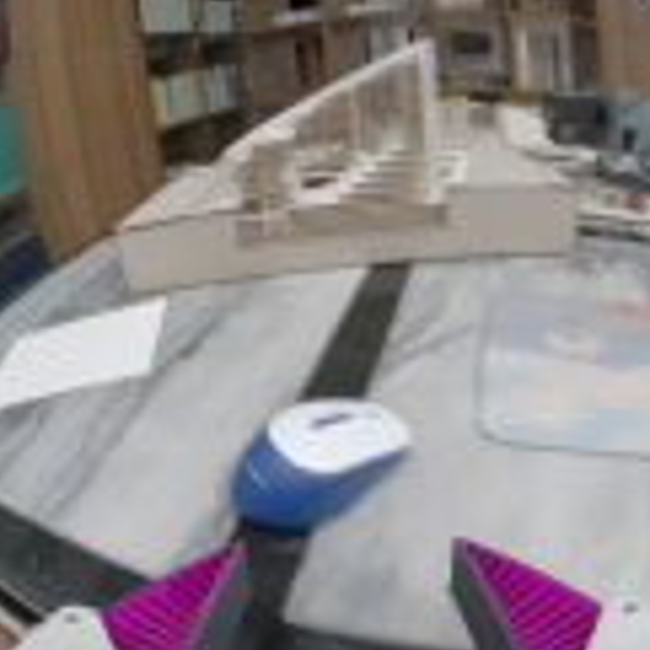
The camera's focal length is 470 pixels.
Give the depth of the marble table at <545, 491> relative to the camera. In cm, please. Number only. 23.3
What's the length of the vector from the surface at <539, 362> to the surface at <142, 179> in cm? Number only. 217.8
From the camera, how far is the grey mouse mat in cm? Number only. 34.4
How far is the surface at <158, 378> from where the picture was taken in cm? Number only. 37.8
the depth at the white architectural model at <394, 158> in cm? Number only. 48.7
